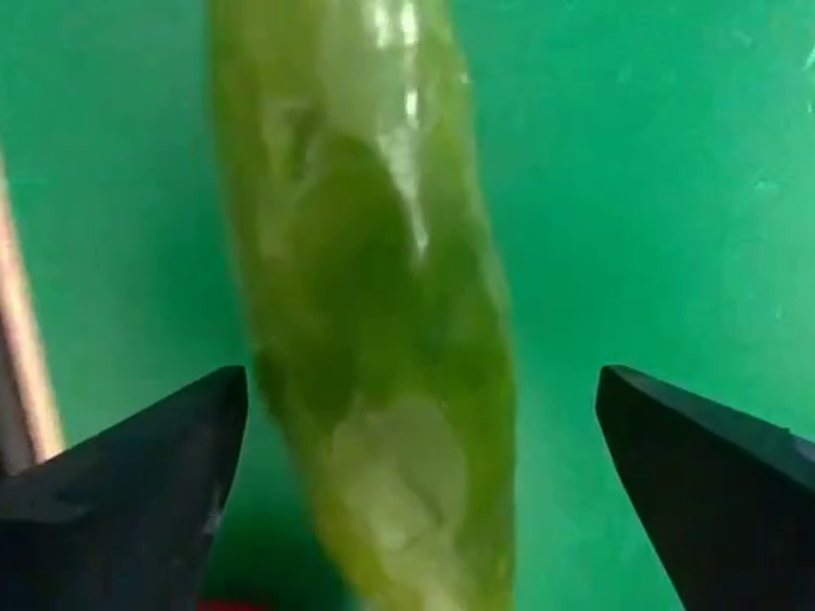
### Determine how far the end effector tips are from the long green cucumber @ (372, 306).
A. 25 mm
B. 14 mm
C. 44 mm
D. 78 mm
A

